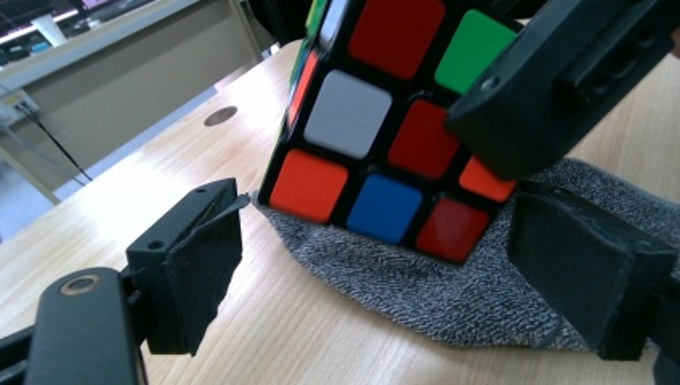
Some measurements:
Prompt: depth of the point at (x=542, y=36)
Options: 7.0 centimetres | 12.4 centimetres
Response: 7.0 centimetres

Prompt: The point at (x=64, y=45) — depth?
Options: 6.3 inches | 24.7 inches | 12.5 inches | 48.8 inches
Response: 48.8 inches

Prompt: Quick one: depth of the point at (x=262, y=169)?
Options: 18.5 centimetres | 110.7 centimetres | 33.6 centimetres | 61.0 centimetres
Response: 33.6 centimetres

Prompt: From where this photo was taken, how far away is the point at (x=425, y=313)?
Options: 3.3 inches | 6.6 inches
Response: 6.6 inches

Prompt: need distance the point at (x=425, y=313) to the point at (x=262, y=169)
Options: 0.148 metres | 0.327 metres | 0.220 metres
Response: 0.220 metres

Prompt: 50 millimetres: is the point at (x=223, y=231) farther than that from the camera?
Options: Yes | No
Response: Yes

